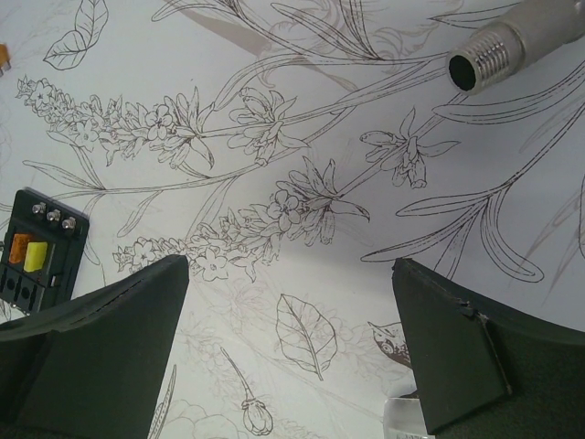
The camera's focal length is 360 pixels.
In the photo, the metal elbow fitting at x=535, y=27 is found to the right of the gripper.
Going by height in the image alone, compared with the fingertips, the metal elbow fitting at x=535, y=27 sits higher.
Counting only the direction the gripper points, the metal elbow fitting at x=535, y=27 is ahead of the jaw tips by 2.2 in.
